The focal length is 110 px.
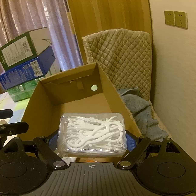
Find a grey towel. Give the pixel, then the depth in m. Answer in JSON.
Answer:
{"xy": [142, 108], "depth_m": 0.619}

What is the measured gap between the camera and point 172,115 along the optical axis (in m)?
0.66

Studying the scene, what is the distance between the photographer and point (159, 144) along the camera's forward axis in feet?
0.26

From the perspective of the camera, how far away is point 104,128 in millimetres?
123

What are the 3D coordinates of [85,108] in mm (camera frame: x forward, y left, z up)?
(387, 43, -37)

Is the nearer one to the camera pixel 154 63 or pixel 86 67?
pixel 86 67

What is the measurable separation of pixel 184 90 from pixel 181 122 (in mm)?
208

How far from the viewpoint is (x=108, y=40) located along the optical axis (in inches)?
22.30

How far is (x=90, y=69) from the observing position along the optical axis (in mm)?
365

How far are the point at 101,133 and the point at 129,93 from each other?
23.87 inches

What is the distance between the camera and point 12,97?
0.49 meters

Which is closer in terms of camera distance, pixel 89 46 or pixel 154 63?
pixel 89 46

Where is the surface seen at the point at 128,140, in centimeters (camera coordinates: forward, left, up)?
(11.1, -3.2, -4.4)

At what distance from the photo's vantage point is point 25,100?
20.08 inches

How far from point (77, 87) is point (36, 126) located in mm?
198

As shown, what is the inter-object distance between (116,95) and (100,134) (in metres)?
0.12

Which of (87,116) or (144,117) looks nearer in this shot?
(87,116)

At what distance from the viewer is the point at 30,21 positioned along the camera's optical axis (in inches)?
38.47
